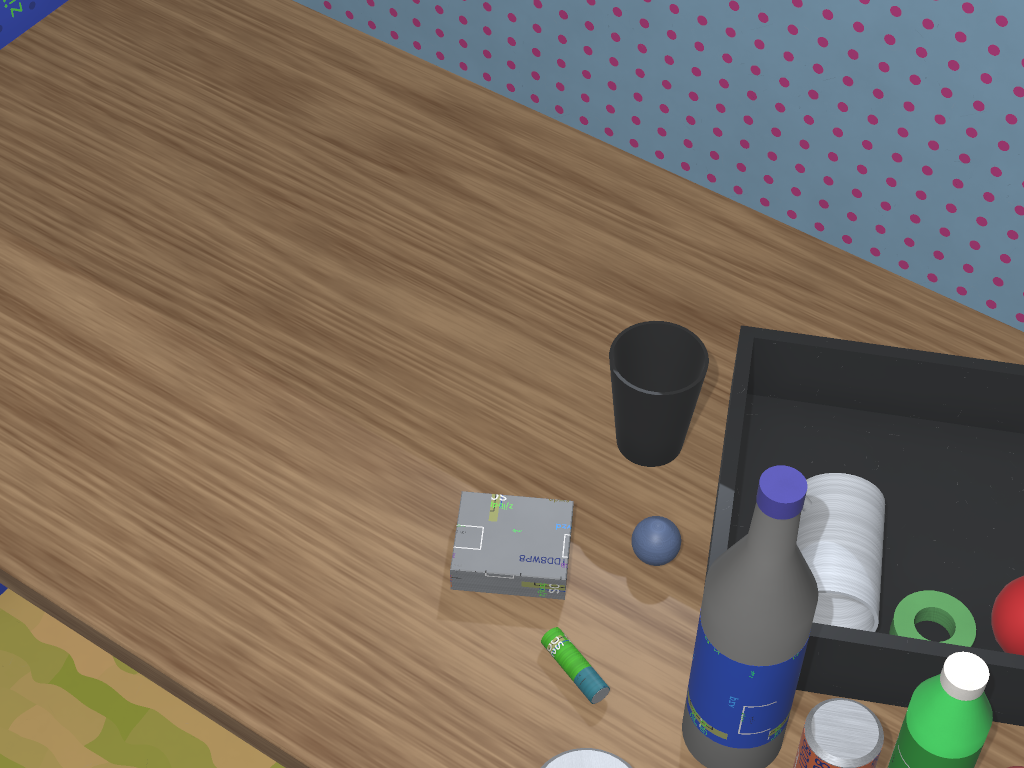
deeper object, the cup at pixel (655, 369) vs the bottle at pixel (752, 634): the cup
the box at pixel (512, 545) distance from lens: 1.44 m
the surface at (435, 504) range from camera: 1.50 m
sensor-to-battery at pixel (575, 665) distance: 1.38 m
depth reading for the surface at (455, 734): 1.36 m
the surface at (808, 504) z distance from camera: 1.42 m
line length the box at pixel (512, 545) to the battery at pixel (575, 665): 0.11 m
